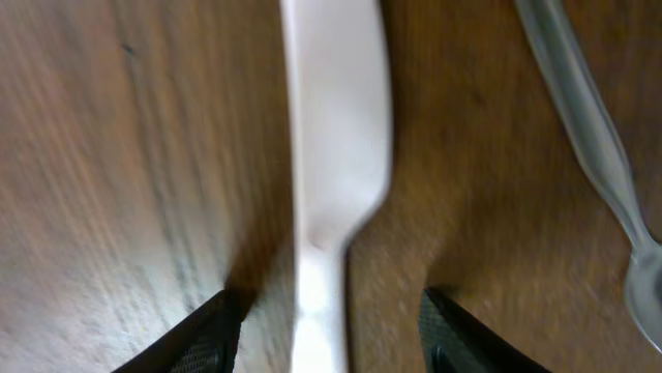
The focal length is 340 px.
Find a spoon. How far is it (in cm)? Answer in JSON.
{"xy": [575, 96], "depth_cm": 7.9}
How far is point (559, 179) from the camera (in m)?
0.09
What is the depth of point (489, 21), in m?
0.07
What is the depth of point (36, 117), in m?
0.08
